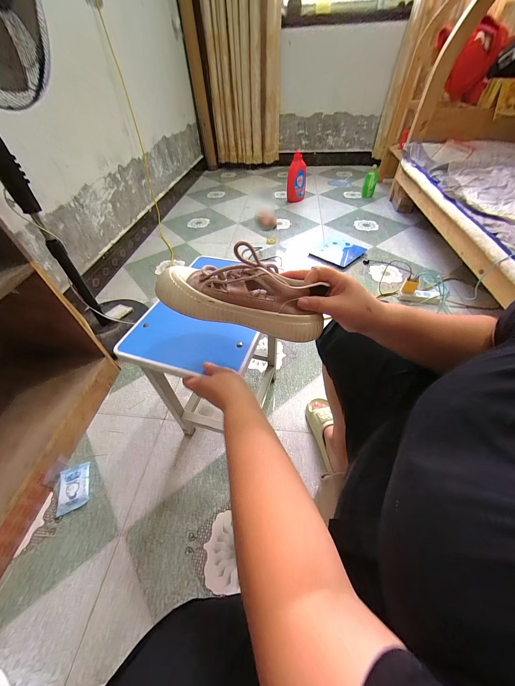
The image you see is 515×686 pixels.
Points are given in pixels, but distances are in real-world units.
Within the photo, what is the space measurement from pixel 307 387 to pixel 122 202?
158.1cm

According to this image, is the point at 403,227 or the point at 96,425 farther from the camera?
the point at 403,227

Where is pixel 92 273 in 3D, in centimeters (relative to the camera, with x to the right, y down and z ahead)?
(-85.4, -36.1, 125.6)

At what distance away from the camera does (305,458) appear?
2.337 feet

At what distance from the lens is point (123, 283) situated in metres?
1.354

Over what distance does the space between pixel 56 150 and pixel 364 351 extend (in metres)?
1.436

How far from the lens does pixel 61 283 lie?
1104 millimetres

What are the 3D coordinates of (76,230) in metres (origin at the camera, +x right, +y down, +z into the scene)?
(-0.880, -0.550, 1.183)

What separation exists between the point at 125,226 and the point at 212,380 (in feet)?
5.339

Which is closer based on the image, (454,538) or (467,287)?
(454,538)

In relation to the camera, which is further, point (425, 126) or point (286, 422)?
point (425, 126)

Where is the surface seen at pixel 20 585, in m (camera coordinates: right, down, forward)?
(-0.544, 0.556, 0.557)

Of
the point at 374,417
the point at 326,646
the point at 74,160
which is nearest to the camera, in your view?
the point at 326,646

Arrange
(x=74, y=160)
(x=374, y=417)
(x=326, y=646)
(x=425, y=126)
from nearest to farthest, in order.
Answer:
(x=326, y=646) → (x=374, y=417) → (x=74, y=160) → (x=425, y=126)

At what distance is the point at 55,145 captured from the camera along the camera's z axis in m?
1.001

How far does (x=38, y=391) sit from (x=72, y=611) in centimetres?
56.6

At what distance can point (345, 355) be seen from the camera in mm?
488

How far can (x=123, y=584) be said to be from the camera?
555mm

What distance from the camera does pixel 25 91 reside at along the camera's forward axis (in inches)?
25.29

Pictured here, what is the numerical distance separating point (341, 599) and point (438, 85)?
244.8cm

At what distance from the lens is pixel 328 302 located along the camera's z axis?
31.0 centimetres

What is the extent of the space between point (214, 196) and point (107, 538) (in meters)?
2.612

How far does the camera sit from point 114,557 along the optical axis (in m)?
0.584
